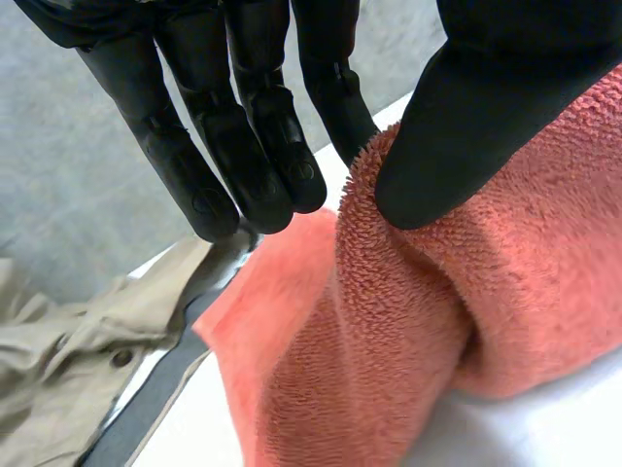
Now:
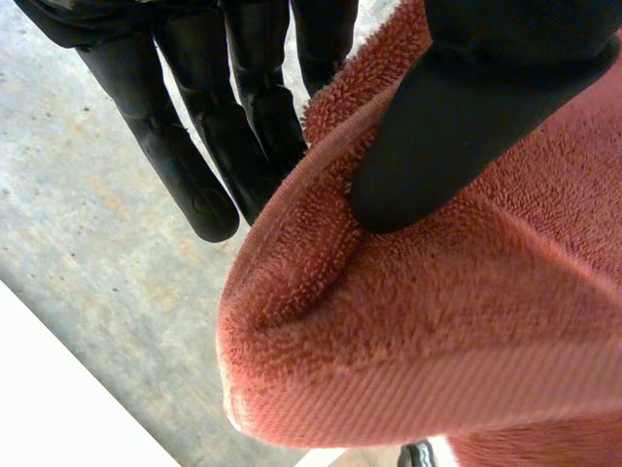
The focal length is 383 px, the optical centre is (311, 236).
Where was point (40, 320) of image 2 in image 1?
out of view
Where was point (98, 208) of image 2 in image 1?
out of view
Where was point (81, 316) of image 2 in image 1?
out of view
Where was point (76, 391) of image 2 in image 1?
out of view
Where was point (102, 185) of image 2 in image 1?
out of view
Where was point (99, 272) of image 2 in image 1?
out of view
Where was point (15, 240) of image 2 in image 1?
out of view
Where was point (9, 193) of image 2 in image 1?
out of view
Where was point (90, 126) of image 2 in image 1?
out of view
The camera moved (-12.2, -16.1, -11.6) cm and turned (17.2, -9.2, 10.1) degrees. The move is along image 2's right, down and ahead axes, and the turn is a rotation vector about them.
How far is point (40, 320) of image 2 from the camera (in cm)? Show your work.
In image 1: out of view, so can't triangulate
Estimated depth ≈ 66.5 cm
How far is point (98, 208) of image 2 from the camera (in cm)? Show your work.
In image 1: out of view, so can't triangulate
Estimated depth ≈ 68.2 cm
